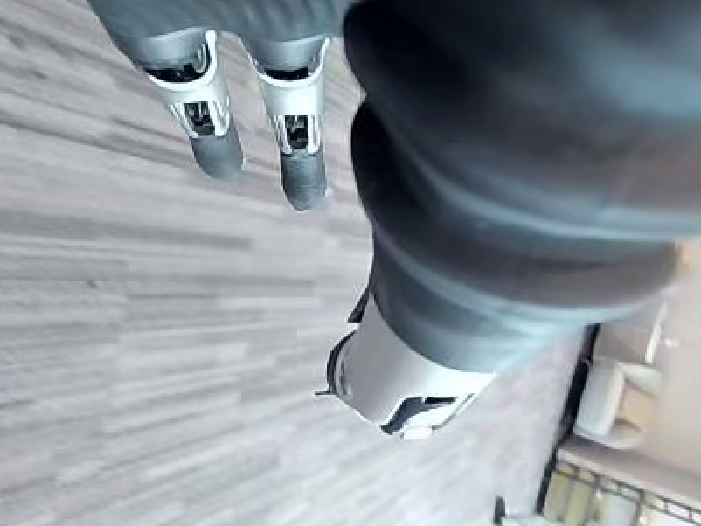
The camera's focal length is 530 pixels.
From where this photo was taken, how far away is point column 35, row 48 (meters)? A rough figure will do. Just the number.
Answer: 0.53
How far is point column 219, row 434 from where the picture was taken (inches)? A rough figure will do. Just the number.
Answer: 35
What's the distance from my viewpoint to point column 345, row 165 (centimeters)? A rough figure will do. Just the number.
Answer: 98
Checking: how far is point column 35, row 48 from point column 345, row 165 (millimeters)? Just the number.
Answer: 543
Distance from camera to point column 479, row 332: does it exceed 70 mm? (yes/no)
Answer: yes
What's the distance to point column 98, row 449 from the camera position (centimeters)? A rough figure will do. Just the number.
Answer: 69
